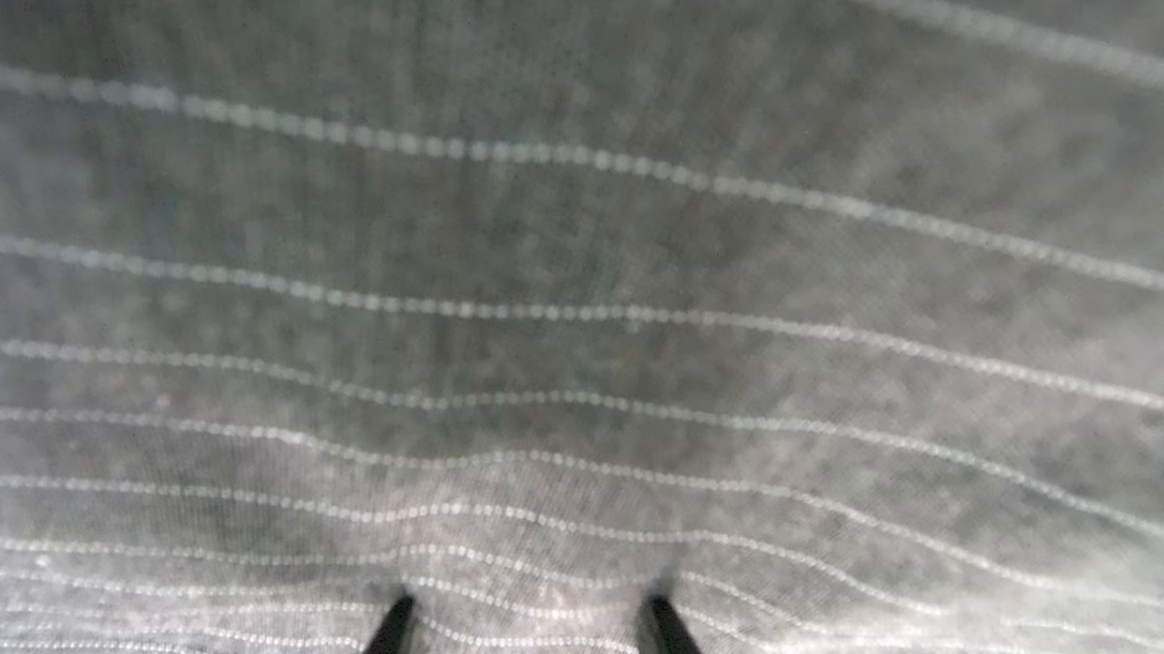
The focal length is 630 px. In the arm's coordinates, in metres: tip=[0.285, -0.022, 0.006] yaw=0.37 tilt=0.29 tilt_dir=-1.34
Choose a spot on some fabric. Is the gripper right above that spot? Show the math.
Fabric: pixel (524, 154)
Where the gripper would land: (515, 620)
Error right in the picture ≈ 0.000 m
Error up in the picture ≈ 0.072 m
Picture right, in the arm's axes = (cos(yaw), sin(yaw)) = (cos(0.37), sin(0.37)) = (0.932, 0.362)
Picture up, in the arm's axes = (-sin(yaw), cos(yaw)) = (-0.362, 0.932)
Move = error right * picture right + error up * picture up = 0.000 * (0.932, 0.362) + 0.072 * (-0.362, 0.932) = (-0.026, 0.067) m
Goal = tip + move = (0.285, -0.022) + (-0.026, 0.067) = (0.259, 0.045) m
Distance to move = sqrt((-0.026)^2 + 0.067^2) = 0.072 m
Lined up (within 0.02 m)? 0.072 >= 0.02, so no
